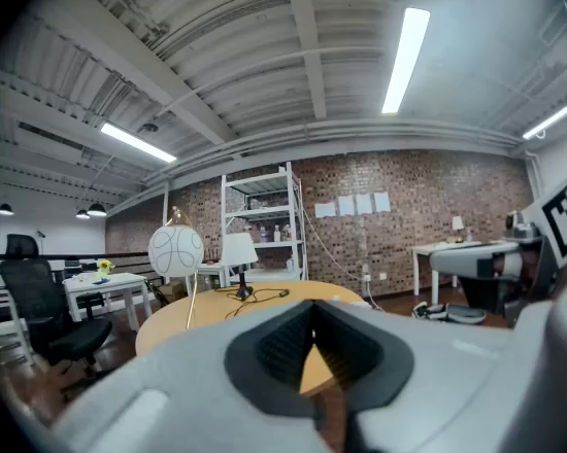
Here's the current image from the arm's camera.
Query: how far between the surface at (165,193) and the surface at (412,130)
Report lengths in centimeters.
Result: 437.2 centimeters
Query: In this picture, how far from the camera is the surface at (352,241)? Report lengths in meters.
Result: 1.913 meters
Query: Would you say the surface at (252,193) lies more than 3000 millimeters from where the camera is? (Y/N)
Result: N
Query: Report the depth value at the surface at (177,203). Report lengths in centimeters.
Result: 280.8 centimeters
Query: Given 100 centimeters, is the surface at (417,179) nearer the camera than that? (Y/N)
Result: N
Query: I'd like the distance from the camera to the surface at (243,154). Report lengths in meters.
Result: 2.453 meters
